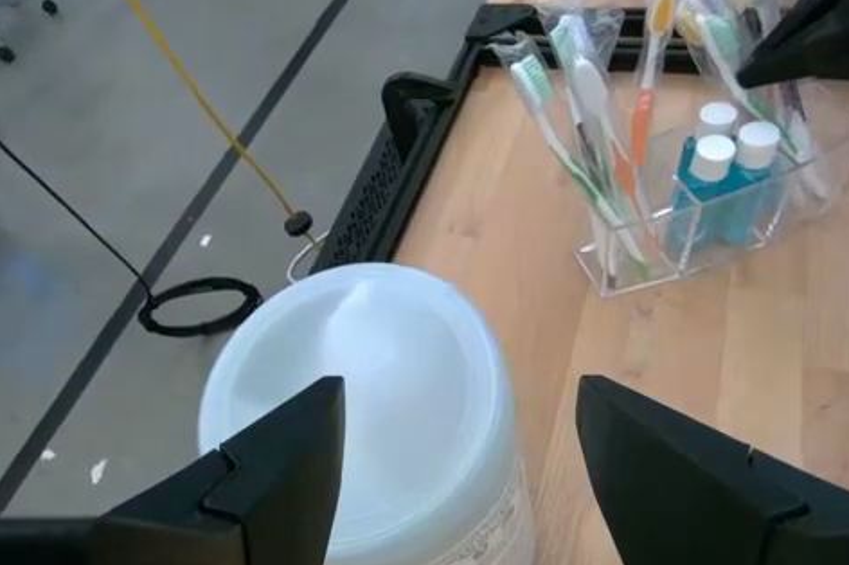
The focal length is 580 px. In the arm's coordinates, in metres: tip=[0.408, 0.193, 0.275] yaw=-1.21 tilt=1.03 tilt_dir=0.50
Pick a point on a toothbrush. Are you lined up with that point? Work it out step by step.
Toothbrush: at (661, 9)
Spot straight below the gripper: below the image
Offset right in the image ≈ 0.113 m
Offset up in the image ≈ 0.256 m
Image right, in the arm's axes = (cos(yaw), sin(yaw)) = (cos(-1.21), sin(-1.21)) = (0.353, -0.936)
Image up, in the arm's axes = (-sin(yaw), cos(yaw)) = (0.936, 0.353)
Move = offset right × image right + offset up × image up = 0.113 × (0.353, -0.936) + 0.256 × (0.936, 0.353) = (0.280, -0.015) m
Goal = tip + move = (0.408, 0.193) + (0.280, -0.015) = (0.688, 0.178) m
Distance to move = √(0.280² + (-0.015)²) = 0.280 m
Lined up (within 0.02 m)? 0.280 ≥ 0.02, so no
